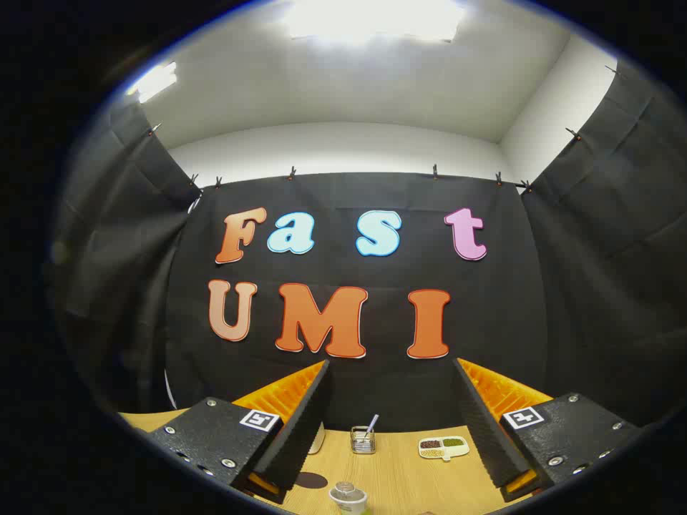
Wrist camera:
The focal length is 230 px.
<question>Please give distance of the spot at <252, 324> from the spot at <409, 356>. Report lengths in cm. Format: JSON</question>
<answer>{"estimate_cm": 60.8}</answer>
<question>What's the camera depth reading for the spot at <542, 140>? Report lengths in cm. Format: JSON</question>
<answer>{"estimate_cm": 118.7}</answer>
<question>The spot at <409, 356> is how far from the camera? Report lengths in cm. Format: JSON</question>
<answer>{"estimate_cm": 71.1}</answer>
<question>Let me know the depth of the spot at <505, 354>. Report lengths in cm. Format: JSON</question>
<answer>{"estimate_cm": 63.7}</answer>
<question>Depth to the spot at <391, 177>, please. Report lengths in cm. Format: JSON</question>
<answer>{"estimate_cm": 112.5}</answer>
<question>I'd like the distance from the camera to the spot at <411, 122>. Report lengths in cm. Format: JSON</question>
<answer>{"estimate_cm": 201.8}</answer>
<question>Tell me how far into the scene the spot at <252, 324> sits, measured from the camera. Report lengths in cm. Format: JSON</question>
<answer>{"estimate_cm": 85.2}</answer>
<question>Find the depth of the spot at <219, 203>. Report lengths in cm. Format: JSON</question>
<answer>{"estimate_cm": 127.4}</answer>
